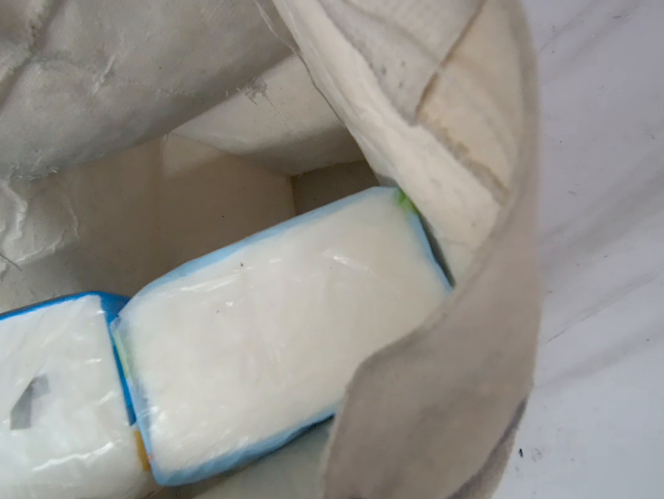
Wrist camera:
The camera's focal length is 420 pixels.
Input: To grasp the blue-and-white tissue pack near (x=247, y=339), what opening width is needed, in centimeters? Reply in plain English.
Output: Best guess: 5.4 cm.
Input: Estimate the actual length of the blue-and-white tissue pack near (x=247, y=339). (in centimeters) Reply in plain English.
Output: Roughly 9.3 cm.
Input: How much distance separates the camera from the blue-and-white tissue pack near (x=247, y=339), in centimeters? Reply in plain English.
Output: It's 12.1 cm away.
